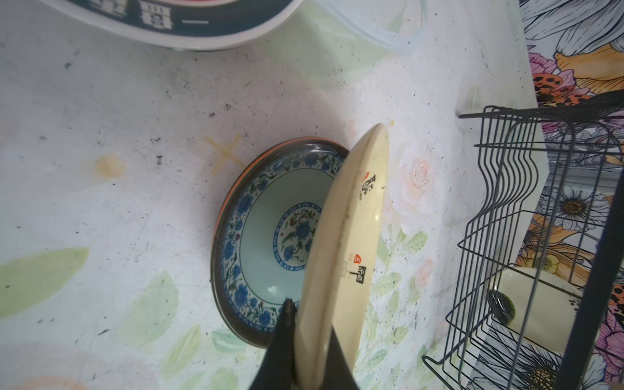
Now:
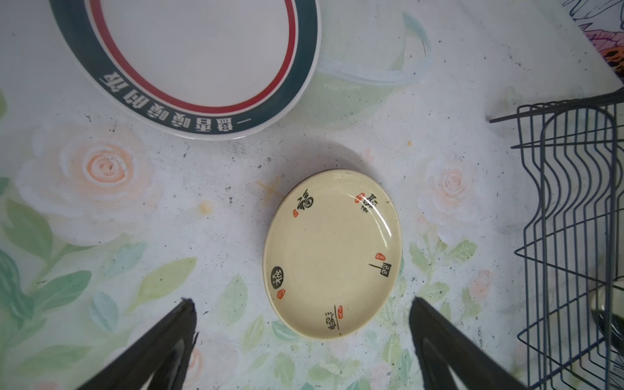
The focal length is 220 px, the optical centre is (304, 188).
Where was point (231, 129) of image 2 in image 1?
[169, 27]
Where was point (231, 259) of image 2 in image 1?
[154, 250]
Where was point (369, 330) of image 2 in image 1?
hidden
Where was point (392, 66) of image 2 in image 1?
[390, 25]
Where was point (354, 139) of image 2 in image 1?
[339, 104]
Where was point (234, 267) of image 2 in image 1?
[159, 262]
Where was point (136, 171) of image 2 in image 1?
out of view
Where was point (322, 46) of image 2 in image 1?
out of view
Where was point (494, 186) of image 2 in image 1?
[449, 181]
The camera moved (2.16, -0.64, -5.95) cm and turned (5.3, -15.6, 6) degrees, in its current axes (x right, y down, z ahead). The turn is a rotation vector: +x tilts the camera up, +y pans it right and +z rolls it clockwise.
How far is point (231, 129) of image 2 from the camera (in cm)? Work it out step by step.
Same point in image 1: (169, 27)
Lens distortion: small, but non-square pixels can throw off triangulation
Depth ≈ 17.1 cm
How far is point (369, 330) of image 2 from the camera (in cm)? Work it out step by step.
Same point in image 1: hidden, so can't triangulate
Depth ≈ 26.9 cm
